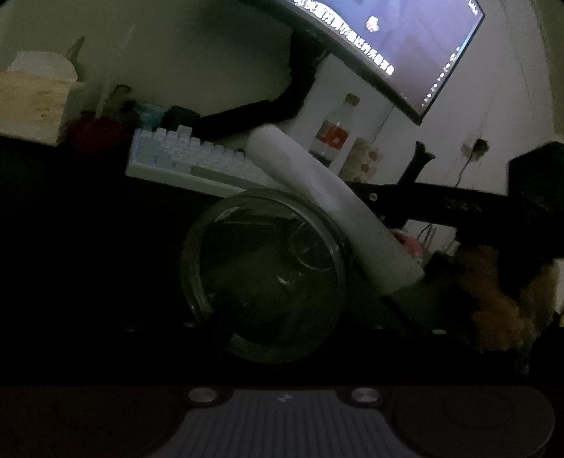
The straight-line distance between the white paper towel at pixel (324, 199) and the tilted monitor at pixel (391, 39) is 39.7 centimeters.
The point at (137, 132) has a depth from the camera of 33.5 centimeters.
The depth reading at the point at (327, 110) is 68.1 centimeters.
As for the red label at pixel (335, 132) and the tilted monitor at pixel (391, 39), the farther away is the red label.
